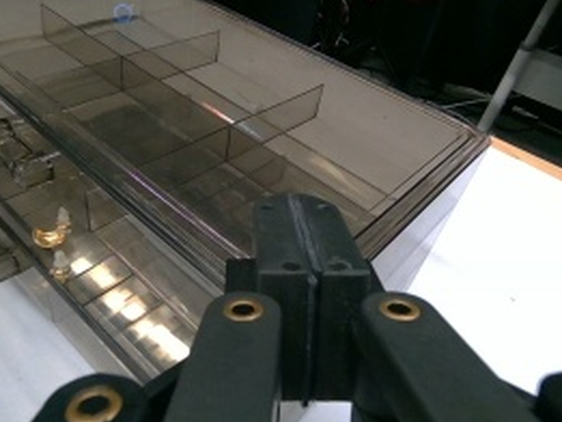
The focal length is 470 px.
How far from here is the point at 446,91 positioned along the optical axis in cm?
205.7

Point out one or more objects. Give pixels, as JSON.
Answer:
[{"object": "box", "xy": [227, 106]}]

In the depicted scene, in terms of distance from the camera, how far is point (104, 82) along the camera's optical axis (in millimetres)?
219

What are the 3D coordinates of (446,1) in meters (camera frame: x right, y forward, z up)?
(0.549, 1.575, 0.700)

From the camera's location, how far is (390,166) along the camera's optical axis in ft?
0.698

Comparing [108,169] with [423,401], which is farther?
[108,169]

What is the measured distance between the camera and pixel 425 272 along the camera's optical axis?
274mm

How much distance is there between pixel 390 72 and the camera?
6.049 feet

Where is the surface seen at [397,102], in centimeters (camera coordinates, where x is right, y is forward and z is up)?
(5.0, 20.7, 4.8)

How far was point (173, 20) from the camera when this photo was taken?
269 mm

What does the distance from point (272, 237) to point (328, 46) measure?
1872 millimetres

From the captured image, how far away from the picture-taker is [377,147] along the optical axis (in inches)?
8.50

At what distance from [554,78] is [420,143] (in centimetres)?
162.2

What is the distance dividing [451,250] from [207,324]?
9.99 inches

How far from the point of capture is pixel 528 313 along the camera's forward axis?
0.266 metres

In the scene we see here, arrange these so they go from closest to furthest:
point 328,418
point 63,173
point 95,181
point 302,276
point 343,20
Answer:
point 302,276, point 95,181, point 63,173, point 328,418, point 343,20

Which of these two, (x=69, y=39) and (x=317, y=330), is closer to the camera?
(x=317, y=330)

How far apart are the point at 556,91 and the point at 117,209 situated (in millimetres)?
1770
